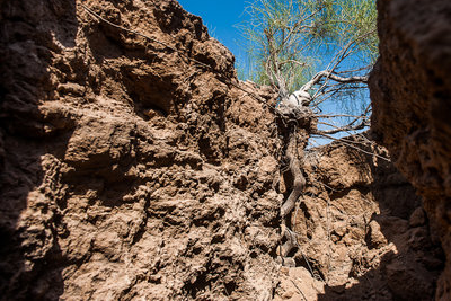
The physical width of the exposed tree root comes out to 0.11 metres.
